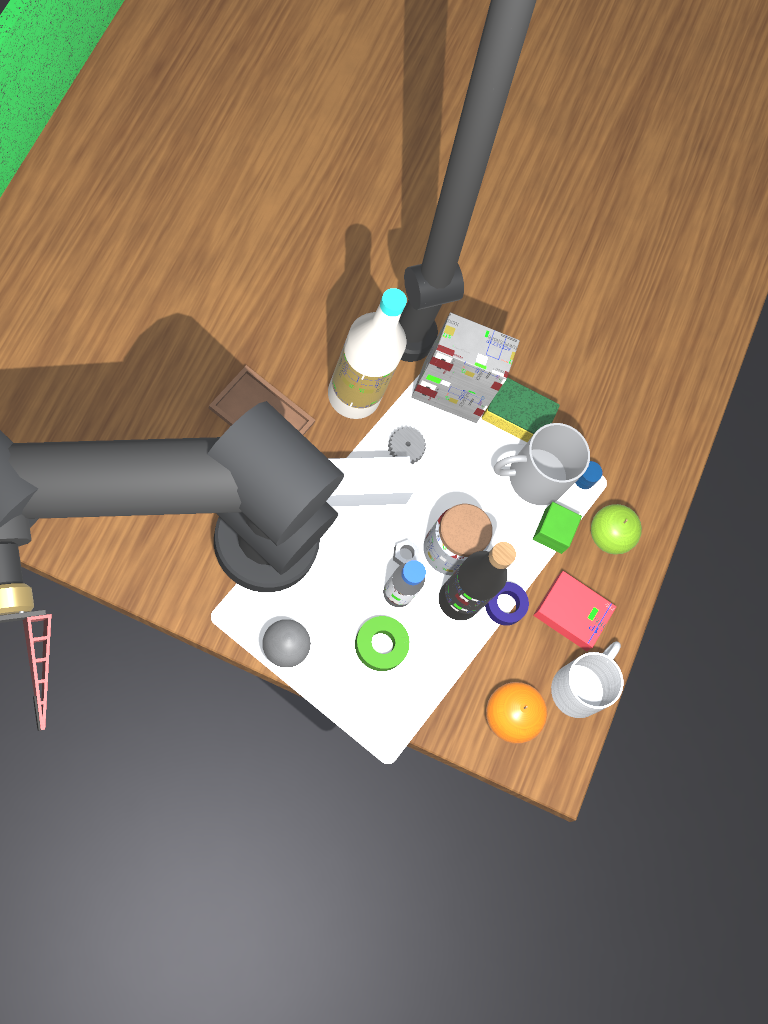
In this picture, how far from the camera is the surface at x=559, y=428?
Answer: 1.88 metres
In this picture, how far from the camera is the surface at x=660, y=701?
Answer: 2.83 metres
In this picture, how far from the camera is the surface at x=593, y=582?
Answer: 1.92 metres
